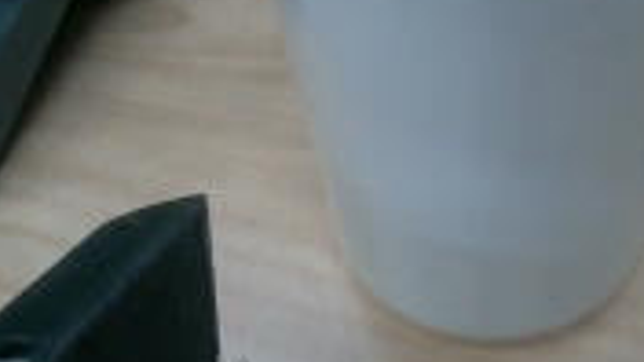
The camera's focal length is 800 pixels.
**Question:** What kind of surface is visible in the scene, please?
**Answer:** It is a light-coloured surface with a wood grain.

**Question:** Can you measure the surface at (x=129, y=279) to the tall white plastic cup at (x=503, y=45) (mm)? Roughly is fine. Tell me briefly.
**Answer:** Looks like 52 millimetres.

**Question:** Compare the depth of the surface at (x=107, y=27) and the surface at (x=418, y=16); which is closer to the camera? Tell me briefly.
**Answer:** I'd say the surface at (x=418, y=16).

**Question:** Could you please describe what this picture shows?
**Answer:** A close, blurry view shows the lower part of a pale, translucent-looking cup or container on a light wood-grain surface, with a dark pointed shape at the lower left and a dark edge in the upper left corner.

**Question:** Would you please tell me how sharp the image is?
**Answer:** The image is soft and blurry, with little fine detail.

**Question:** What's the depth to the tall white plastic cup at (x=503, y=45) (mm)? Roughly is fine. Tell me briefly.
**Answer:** 98 millimetres.

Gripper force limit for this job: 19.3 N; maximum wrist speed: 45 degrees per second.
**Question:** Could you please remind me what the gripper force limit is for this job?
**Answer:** The gripper force limit is 19.3 N.

